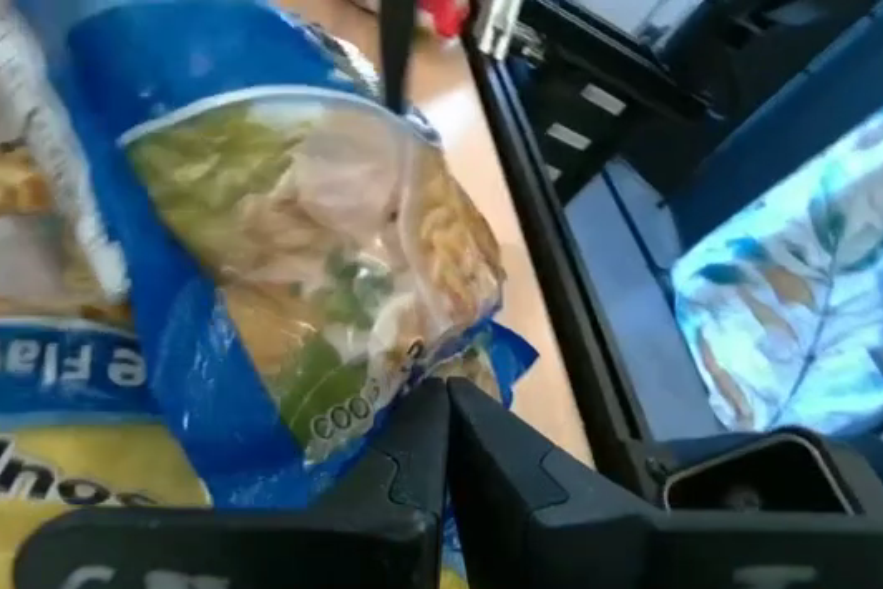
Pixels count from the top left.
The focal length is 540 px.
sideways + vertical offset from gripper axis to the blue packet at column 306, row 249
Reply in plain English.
About 2.6 cm to the left and 3.1 cm up.
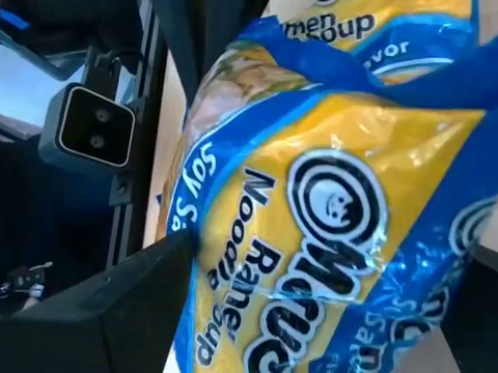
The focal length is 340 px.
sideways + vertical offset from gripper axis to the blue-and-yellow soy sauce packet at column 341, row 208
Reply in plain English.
About 0.6 cm to the right and 2.6 cm up.
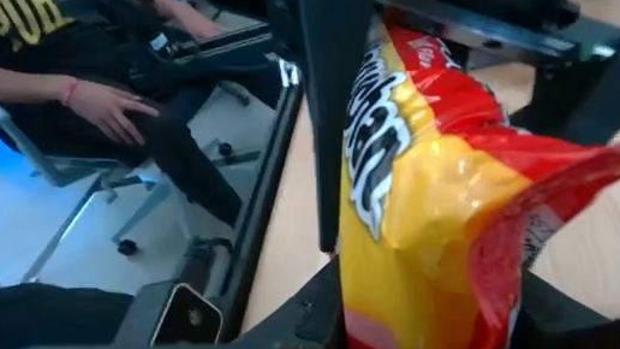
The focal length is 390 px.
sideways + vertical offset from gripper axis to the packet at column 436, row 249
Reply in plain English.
About 0.0 cm to the right and 3.0 cm up.
